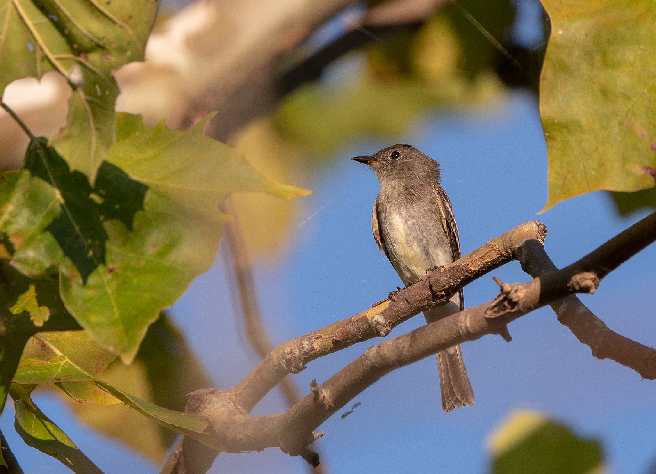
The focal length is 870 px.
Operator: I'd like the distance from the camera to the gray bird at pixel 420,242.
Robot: 440 mm
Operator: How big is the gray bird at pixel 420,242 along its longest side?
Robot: 138 mm
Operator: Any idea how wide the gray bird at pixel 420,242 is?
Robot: 41 mm
